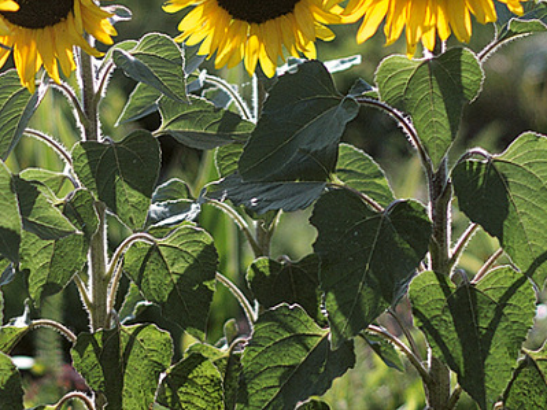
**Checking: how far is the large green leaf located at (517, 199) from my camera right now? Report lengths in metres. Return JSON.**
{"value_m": 1.062}

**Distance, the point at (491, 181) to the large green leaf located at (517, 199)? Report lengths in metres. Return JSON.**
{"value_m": 0.020}

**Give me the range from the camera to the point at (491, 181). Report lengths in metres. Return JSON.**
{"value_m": 1.066}

